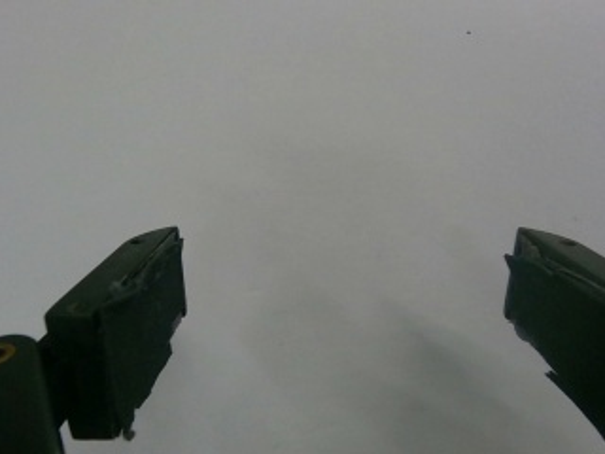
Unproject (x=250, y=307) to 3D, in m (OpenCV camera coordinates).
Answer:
(-0.016, 0.025, 0.131)

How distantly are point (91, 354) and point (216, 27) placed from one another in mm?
191

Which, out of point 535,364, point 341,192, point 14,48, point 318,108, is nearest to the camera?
point 535,364

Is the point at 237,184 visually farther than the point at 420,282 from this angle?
Yes

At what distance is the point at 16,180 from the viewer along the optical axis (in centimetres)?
15.7

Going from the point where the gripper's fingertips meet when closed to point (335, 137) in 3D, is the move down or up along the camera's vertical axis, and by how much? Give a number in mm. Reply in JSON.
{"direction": "up", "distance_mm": 43}

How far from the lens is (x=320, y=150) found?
0.165m

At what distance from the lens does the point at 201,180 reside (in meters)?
0.157

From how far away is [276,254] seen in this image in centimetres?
14.1

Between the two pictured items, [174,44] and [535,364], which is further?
[174,44]

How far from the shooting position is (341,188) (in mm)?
155

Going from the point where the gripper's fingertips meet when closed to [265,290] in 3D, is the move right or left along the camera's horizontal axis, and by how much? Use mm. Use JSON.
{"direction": "left", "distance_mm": 23}

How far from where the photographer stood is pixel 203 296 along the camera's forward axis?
13.3cm

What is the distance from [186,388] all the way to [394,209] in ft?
0.299

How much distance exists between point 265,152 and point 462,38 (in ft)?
0.403

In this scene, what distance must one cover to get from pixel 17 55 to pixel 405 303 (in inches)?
8.33

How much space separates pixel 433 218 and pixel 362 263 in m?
0.033

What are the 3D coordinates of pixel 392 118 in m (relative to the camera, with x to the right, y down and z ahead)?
(0.038, -0.047, 0.175)

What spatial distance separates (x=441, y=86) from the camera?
186 mm

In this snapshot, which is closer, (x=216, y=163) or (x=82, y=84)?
(x=216, y=163)

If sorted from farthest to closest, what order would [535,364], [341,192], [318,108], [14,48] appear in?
[14,48]
[318,108]
[341,192]
[535,364]

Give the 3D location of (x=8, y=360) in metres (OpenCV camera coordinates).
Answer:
(-0.044, 0.020, 0.061)

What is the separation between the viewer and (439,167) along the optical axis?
0.527 ft

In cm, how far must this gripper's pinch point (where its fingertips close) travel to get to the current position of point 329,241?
3.1

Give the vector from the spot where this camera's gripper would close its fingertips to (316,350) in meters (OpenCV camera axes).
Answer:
(-0.006, 0.031, 0.011)

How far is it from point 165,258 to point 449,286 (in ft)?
0.302

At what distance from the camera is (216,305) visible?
0.131 meters
